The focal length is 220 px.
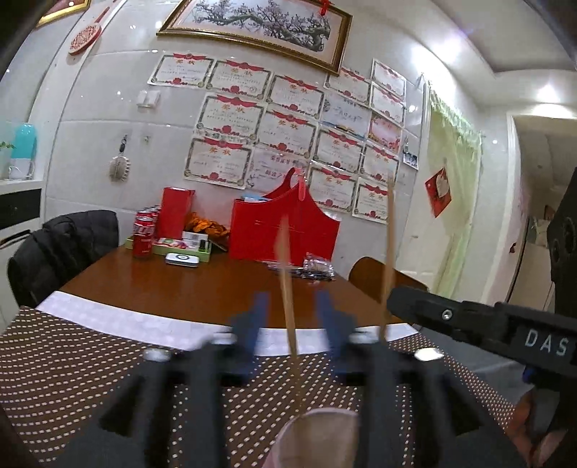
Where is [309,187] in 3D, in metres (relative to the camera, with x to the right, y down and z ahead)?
(0.085, -0.244, 1.003)

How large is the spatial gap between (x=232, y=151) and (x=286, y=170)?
9.96 inches

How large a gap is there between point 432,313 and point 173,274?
553 mm

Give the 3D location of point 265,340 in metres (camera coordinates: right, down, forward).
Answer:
(-0.043, 0.170, 0.348)

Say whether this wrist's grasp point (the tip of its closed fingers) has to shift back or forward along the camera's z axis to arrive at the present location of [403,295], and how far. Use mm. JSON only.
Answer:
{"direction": "back", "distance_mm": 22}

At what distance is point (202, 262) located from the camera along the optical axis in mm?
640

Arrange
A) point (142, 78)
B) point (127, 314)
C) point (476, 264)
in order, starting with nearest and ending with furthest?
point (127, 314) < point (142, 78) < point (476, 264)

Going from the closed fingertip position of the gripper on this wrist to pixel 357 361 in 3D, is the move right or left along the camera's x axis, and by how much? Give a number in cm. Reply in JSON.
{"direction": "right", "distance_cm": 2.5}

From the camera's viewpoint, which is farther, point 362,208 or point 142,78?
point 362,208

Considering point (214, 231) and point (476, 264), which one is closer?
point (214, 231)

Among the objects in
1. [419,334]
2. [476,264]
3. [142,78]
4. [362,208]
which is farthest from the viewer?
[476,264]

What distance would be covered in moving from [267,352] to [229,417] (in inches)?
5.65

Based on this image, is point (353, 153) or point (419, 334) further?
point (353, 153)

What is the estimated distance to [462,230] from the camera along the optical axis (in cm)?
160.0

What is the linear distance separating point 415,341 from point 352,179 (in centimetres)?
84.5

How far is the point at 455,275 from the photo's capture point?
1.682m

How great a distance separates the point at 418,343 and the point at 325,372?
0.268 meters

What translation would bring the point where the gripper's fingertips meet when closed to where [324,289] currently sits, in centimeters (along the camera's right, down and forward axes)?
(10.4, 11.7, 53.9)

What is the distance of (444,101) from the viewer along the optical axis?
116.7 centimetres

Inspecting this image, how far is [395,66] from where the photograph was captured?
0.988 metres

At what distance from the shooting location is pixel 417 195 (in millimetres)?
1251

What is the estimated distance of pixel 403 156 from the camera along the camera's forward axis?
114.1 centimetres

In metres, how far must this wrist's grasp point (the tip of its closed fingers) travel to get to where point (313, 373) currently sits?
0.233

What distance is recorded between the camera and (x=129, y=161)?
2.376 feet

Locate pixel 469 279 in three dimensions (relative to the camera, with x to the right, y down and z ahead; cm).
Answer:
(169.1, 36.9, 157.8)

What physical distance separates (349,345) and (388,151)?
4.188ft

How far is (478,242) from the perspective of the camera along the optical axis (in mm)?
1526
